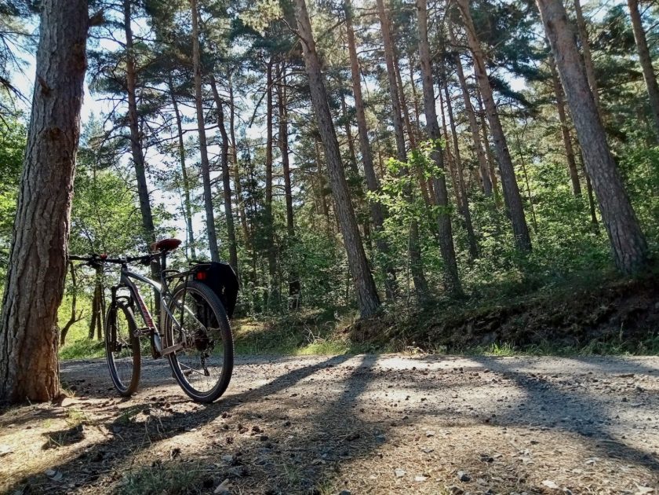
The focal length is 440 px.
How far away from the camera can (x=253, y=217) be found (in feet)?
56.9

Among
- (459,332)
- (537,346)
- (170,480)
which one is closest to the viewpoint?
(170,480)

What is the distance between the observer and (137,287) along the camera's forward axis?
3.83 metres

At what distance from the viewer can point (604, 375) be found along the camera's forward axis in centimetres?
340

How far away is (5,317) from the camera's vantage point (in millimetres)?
3379

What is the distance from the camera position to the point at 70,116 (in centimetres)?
360

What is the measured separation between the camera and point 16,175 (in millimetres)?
11914

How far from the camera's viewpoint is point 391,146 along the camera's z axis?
24.7 meters

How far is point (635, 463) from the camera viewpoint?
1.72 m

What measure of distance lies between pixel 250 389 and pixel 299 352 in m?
4.37

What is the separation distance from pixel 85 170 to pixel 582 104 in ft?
49.0

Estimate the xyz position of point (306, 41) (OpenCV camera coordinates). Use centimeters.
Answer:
(-49, -432, 918)

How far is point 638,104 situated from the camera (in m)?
19.0

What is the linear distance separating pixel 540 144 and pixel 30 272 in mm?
27507

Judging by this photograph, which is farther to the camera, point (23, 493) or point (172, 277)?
point (172, 277)

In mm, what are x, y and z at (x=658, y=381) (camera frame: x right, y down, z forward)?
(2307, 938, 3066)

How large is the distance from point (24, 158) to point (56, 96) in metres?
0.58

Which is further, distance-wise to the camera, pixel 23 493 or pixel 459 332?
pixel 459 332

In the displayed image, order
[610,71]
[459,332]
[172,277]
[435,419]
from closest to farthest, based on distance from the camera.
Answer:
[435,419]
[172,277]
[459,332]
[610,71]

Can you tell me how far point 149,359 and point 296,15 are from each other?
7546mm

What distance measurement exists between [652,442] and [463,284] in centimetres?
912

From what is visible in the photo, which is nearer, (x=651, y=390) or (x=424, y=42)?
(x=651, y=390)

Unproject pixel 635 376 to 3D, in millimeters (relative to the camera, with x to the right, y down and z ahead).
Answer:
(2290, 965, 3270)
